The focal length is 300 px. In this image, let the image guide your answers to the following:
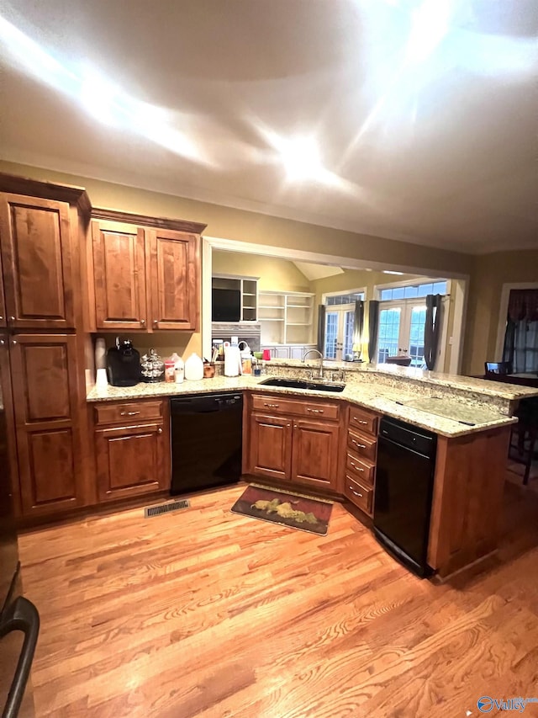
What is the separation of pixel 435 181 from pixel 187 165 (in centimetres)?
209

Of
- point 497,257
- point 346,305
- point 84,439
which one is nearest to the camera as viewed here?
point 84,439

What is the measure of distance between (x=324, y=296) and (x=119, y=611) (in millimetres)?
7294

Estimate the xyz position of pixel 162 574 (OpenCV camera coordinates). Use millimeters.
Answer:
(-641, 1297, 1832)

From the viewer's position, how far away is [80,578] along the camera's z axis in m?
1.79

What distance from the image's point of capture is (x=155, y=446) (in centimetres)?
249

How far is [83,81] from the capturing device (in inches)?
62.7

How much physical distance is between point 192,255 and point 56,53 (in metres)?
1.40

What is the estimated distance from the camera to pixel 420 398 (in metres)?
2.40

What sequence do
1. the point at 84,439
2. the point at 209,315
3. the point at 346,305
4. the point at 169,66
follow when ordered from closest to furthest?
the point at 169,66
the point at 84,439
the point at 209,315
the point at 346,305

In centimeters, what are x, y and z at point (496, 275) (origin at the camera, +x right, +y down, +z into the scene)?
(352, -129, 470)

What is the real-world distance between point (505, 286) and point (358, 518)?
435 centimetres

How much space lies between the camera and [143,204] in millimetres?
2742

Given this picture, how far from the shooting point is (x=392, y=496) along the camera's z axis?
204 centimetres

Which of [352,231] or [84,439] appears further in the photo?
[352,231]

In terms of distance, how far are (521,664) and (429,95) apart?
9.22 ft

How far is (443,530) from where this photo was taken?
178 cm

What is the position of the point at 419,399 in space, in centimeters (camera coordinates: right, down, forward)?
(118, 31, 237)

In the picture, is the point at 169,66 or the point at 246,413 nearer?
the point at 169,66

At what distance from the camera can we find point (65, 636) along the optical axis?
1.46m

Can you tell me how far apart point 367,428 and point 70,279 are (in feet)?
7.79

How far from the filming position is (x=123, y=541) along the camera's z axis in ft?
6.89

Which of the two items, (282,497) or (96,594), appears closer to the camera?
(96,594)
